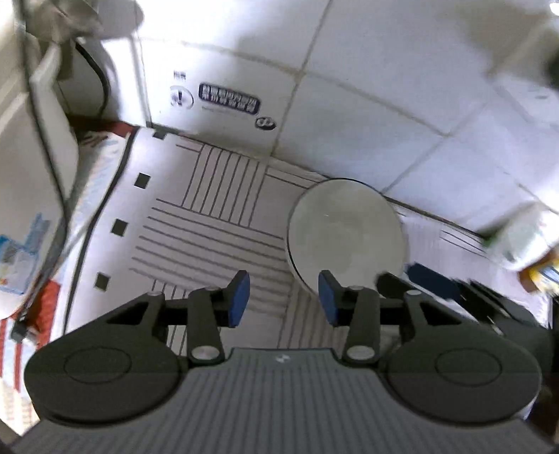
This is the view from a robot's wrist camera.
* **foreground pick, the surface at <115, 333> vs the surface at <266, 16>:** The surface at <115, 333>.
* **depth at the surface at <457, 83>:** 6in.
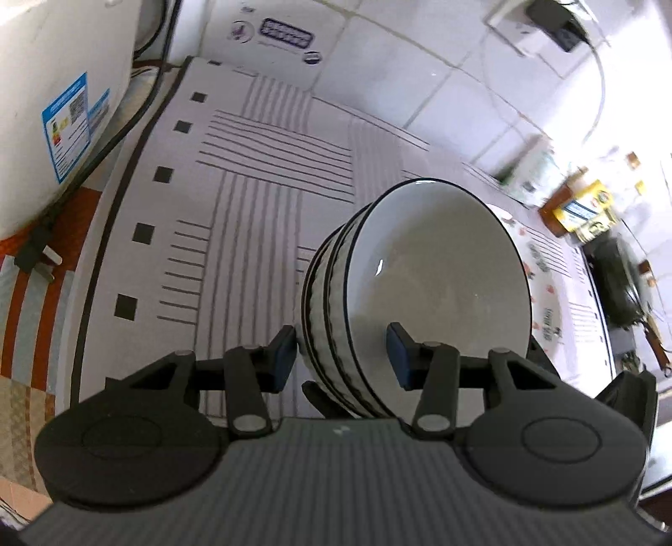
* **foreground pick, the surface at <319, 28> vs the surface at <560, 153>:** The surface at <319, 28>.
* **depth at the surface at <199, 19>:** 10in.
